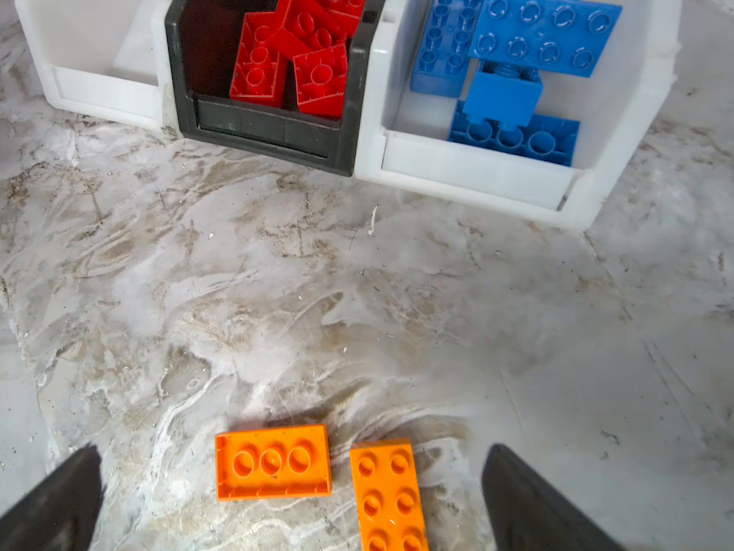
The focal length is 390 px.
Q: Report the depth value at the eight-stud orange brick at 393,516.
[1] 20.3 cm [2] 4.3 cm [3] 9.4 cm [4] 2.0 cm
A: [1] 20.3 cm
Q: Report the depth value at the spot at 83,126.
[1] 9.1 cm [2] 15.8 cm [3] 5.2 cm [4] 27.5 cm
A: [4] 27.5 cm
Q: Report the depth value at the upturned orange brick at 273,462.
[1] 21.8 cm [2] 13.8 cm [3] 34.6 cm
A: [1] 21.8 cm
